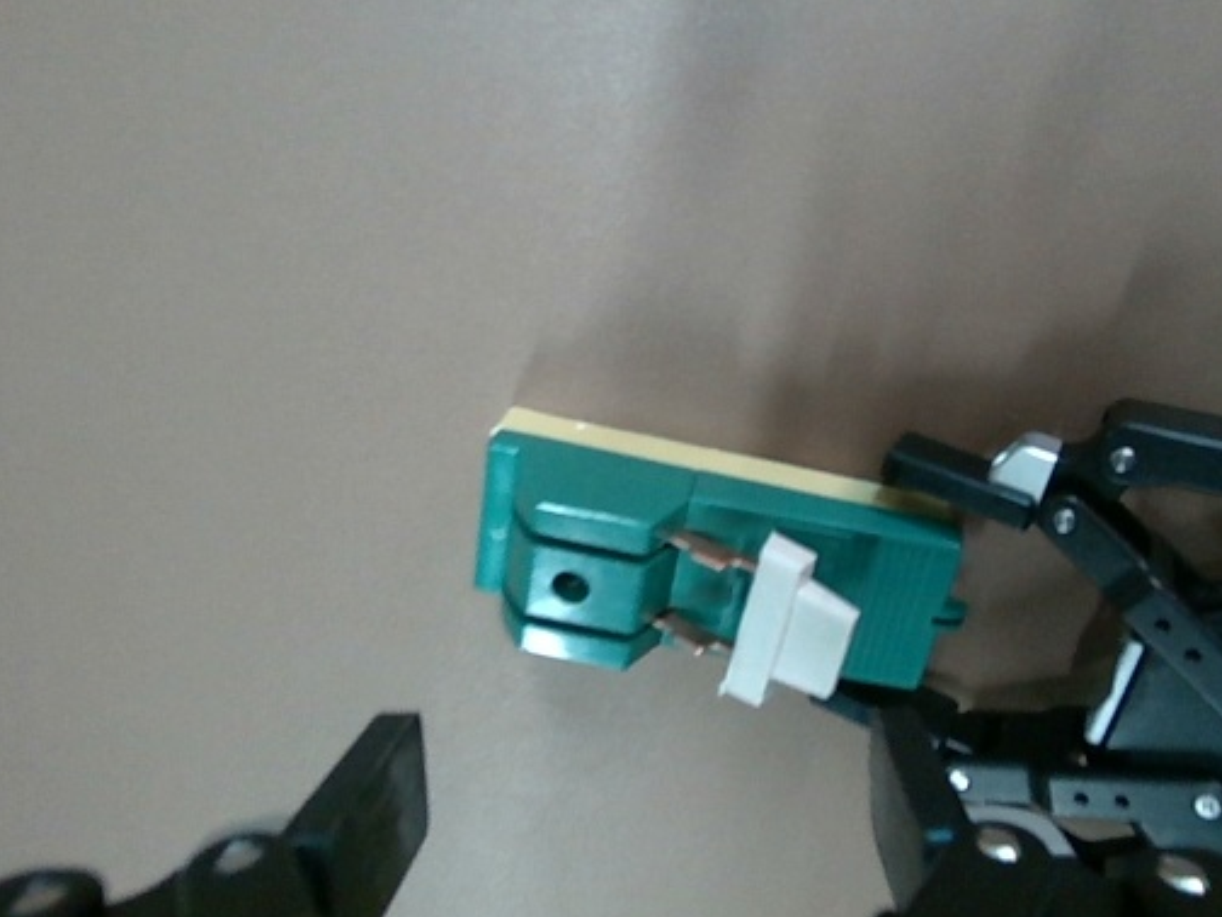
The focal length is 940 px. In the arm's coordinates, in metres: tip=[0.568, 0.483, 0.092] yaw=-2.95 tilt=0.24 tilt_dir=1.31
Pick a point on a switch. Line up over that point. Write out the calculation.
Switch: pixel (709, 564)
Spot straight below the gripper: (696, 583)
Error right in the image ≈ 0.004 m
Error up in the image ≈ 0.010 m
Image right, in the arm's axes = (cos(yaw), sin(yaw)) = (cos(-2.95), sin(-2.95)) = (-0.982, -0.190)
Image up, in the arm's axes = (-sin(yaw), cos(yaw)) = (0.190, -0.982)
Move = error right * image right + error up * image up = 0.004 * (-0.982, -0.190) + 0.010 * (0.190, -0.982) = (-0.002, -0.011) m
Target = tip + move = (0.568, 0.483) + (-0.002, -0.011) = (0.566, 0.472) m
Distance to move = sqrt((-0.002)^2 + (-0.011)^2) = 0.011 m
Lined up before moving (within 0.02 m)? 0.011 < 0.02, so yes
